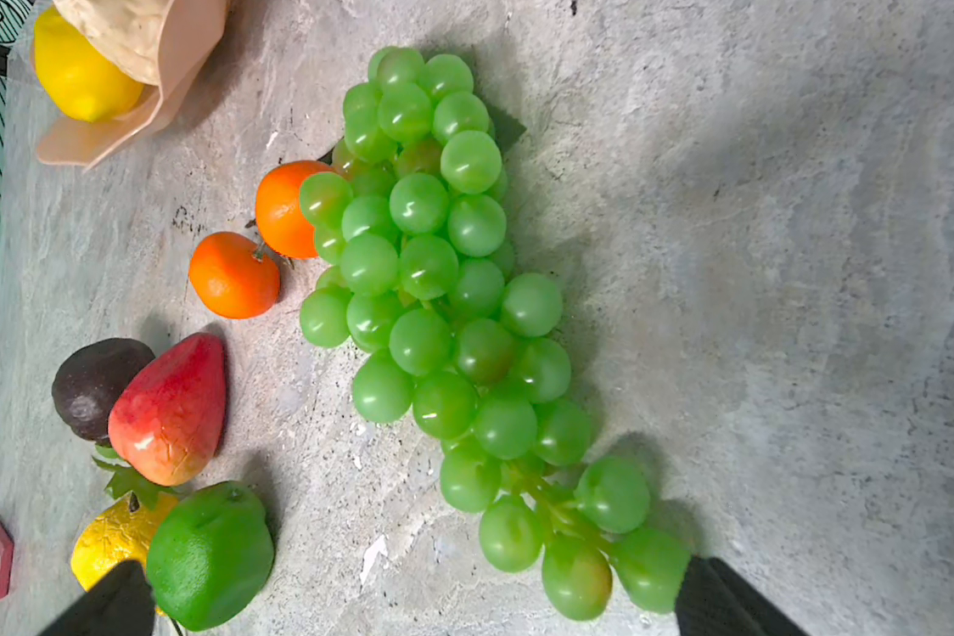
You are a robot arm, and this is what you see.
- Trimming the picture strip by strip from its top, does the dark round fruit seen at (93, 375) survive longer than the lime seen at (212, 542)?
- No.
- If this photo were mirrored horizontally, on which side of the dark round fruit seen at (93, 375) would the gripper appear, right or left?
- Left.
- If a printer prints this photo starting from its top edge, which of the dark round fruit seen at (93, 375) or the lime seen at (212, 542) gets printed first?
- The dark round fruit.
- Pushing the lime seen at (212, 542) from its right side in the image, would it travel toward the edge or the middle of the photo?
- The edge.
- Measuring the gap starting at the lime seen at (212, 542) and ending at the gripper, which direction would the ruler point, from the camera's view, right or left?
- Right.
